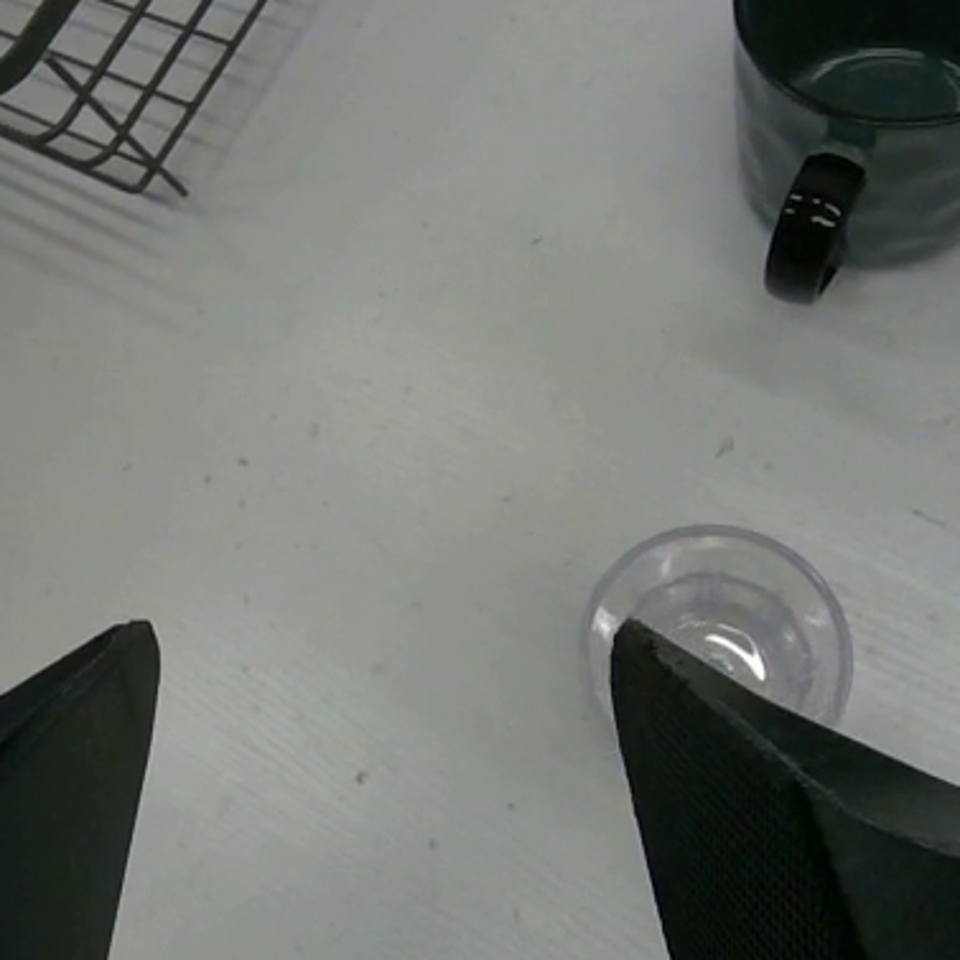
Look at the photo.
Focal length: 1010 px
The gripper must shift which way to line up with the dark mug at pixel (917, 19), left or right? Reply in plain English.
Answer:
Pretty sure it's right.
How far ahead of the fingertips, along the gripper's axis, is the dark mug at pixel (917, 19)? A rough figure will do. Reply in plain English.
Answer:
9 inches along the approach axis.
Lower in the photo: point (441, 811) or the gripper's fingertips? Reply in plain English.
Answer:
In the photo, point (441, 811) appears lower than the gripper's fingertips.
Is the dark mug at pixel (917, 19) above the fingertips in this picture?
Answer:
Yes.
